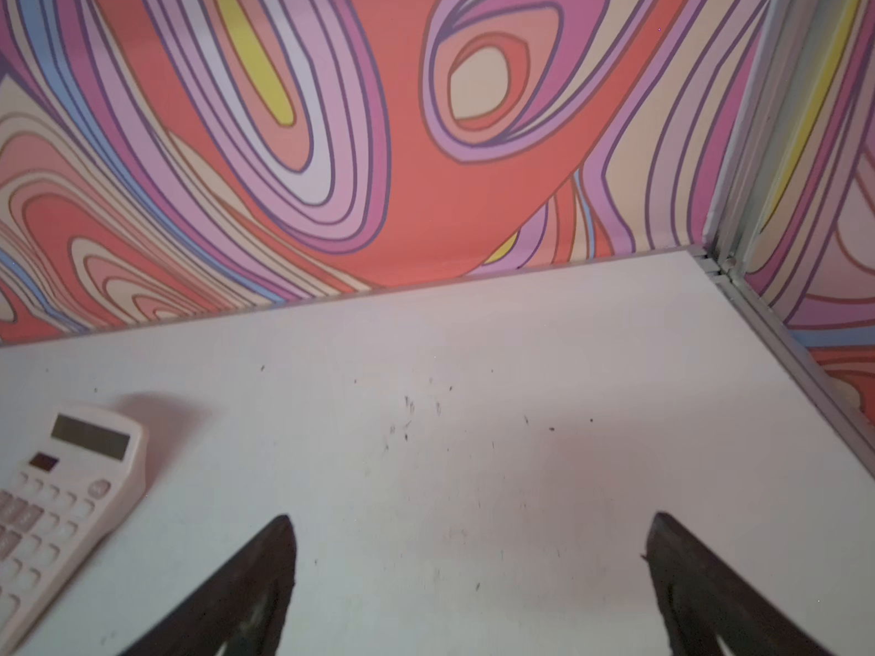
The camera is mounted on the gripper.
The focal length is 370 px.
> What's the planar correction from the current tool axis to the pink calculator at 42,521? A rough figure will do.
12 in to the left; 6 in down.
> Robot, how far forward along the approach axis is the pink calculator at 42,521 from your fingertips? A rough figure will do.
5 in.
